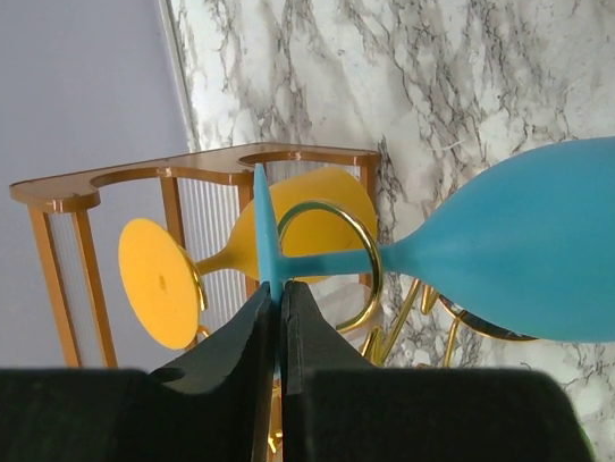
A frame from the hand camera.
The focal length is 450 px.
camera range to the surface at (40, 103) ... 56 centimetres
closer: the surface at (222, 161) or the surface at (323, 191) ... the surface at (323, 191)
less depth (the surface at (228, 206) vs the surface at (119, 202)) ... the surface at (228, 206)
estimated 3D distance, the surface at (119, 202) to the surface at (199, 115) ... 17 centimetres
sensor-to-surface at (485, 209) distance ... 15 centimetres
the surface at (199, 115) z-depth ... 67 centimetres
